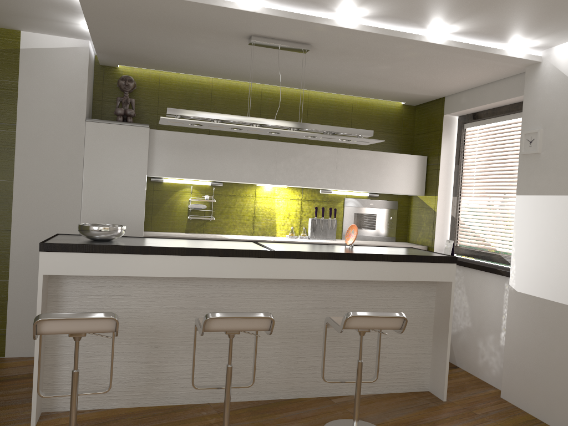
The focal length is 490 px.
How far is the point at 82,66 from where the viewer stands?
4.24m

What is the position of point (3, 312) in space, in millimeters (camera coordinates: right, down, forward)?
(-2367, 836, 4152)

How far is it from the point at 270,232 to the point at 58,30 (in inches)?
106

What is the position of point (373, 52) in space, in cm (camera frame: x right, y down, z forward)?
(69, -124, 380)

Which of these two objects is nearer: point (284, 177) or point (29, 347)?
point (29, 347)

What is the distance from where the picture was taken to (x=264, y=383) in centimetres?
363

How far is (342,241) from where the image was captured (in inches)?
206

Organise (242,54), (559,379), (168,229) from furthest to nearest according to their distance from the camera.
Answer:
(168,229)
(242,54)
(559,379)

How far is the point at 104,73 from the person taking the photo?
4.73m

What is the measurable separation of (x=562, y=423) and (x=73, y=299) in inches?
135

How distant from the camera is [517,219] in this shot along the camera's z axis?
12.9 feet

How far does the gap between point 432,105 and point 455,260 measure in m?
2.21

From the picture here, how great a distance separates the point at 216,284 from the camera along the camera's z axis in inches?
138

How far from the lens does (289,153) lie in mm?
4937

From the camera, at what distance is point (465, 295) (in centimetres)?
466

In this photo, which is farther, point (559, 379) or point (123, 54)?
point (123, 54)

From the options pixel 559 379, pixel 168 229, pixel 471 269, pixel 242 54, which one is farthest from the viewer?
pixel 168 229

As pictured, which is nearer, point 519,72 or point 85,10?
point 85,10

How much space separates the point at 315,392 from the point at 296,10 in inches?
109

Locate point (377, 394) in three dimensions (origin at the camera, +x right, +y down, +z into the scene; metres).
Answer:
(0.74, 1.43, 3.89)

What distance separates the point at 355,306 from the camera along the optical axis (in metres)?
3.81

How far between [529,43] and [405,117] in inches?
81.8

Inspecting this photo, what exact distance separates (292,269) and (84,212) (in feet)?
6.69
